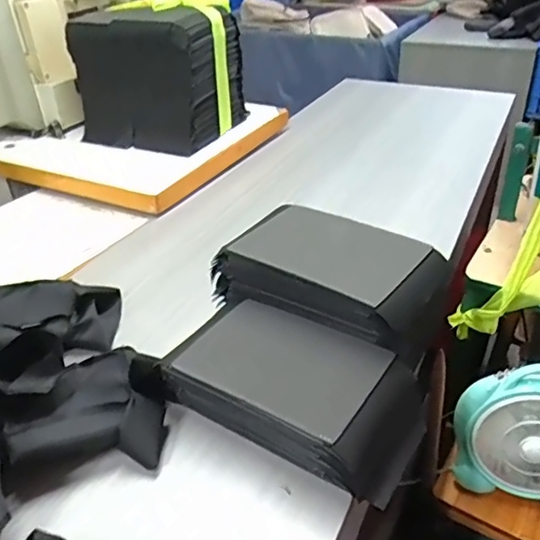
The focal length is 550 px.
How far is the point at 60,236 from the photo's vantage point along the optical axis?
1.086 metres

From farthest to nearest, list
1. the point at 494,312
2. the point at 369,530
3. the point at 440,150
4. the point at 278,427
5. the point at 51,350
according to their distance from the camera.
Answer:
the point at 440,150
the point at 369,530
the point at 494,312
the point at 51,350
the point at 278,427

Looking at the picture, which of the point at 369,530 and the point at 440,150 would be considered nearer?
the point at 369,530

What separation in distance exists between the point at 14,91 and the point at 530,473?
133.6cm

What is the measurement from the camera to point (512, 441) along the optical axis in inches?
33.10

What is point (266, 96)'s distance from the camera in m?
2.767

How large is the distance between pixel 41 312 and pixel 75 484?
0.262 meters

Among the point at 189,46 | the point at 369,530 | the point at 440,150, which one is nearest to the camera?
the point at 369,530

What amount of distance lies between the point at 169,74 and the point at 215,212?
335 millimetres

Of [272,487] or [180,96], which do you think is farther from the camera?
[180,96]

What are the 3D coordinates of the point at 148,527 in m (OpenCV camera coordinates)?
(-0.132, 0.281, 0.595)

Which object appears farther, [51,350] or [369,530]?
[369,530]

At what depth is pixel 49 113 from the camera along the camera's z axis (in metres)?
1.362

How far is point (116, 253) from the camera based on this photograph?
3.358ft

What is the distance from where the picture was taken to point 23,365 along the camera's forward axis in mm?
616

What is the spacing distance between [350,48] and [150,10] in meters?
1.372

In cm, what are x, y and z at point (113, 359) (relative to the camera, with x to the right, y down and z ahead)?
(-19.1, 10.9, 67.3)

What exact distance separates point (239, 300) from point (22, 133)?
0.944 metres

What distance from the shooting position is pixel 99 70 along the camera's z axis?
3.967ft

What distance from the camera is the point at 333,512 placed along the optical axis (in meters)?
0.602

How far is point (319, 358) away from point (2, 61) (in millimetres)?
1074

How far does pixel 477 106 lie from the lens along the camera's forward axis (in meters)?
1.436

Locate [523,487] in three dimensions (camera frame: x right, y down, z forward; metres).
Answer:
(0.410, 0.353, 0.866)
